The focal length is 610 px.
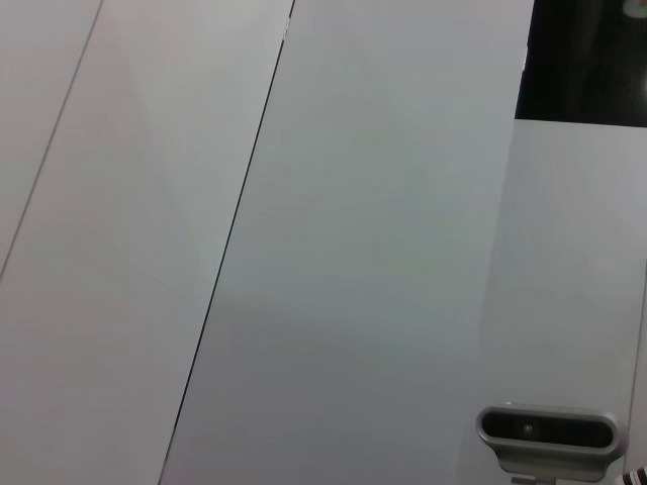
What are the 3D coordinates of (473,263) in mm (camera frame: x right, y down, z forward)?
(223, 25, 878)

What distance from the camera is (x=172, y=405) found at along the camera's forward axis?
840 mm

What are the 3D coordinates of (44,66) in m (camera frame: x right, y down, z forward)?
(-0.252, -0.167, 0.576)

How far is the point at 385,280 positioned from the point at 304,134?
27.7 cm

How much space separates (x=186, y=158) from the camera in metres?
0.824

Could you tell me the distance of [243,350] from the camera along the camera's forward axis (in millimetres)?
883

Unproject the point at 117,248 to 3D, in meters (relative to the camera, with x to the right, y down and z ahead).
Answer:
(-0.228, 0.003, 0.708)

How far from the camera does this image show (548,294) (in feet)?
3.738

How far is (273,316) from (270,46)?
45.0cm

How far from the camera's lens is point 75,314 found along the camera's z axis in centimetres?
65.4

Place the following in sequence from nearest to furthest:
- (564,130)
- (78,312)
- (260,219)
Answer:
(78,312), (260,219), (564,130)

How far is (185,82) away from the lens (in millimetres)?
800

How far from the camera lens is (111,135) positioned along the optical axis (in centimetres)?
67.6

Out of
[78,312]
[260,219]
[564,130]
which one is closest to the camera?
[78,312]

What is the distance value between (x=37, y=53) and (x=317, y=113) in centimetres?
50.2

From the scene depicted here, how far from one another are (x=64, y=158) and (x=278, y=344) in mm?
400

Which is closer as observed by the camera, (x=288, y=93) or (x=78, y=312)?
(x=78, y=312)

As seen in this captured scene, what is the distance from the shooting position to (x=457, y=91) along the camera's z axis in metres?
0.966

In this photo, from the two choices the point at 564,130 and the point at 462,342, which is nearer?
the point at 462,342

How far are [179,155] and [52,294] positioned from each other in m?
0.266

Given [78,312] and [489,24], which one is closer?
[78,312]

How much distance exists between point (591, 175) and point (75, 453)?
3.426ft

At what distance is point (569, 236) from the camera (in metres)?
1.181
